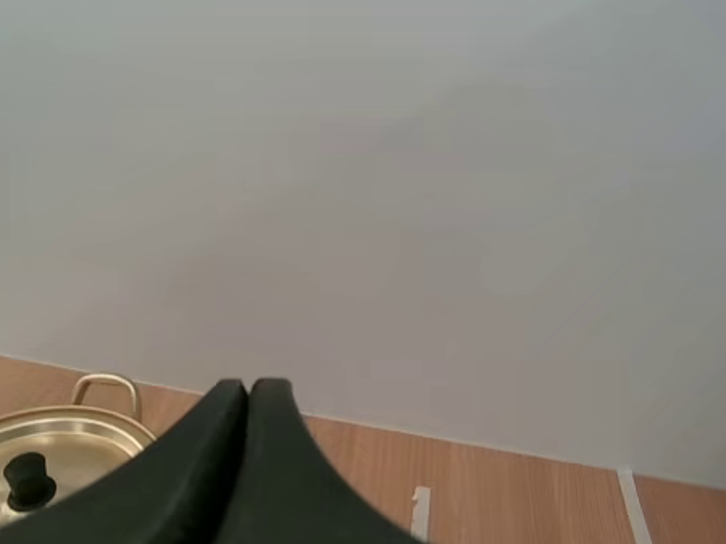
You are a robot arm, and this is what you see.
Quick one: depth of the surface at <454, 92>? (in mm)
419mm
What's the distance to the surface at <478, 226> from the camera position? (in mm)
463mm
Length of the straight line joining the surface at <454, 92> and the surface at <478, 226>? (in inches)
3.9in
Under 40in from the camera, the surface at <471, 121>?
yes
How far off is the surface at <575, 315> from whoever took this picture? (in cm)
48.4cm
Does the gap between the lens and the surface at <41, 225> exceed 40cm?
yes
